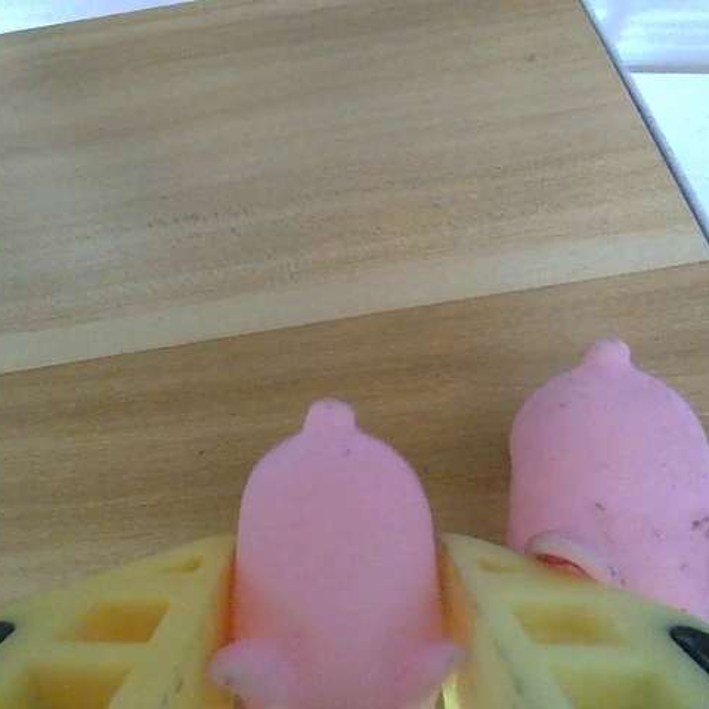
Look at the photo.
The pink plastic pig at (616, 498): left or right of the hand?

right

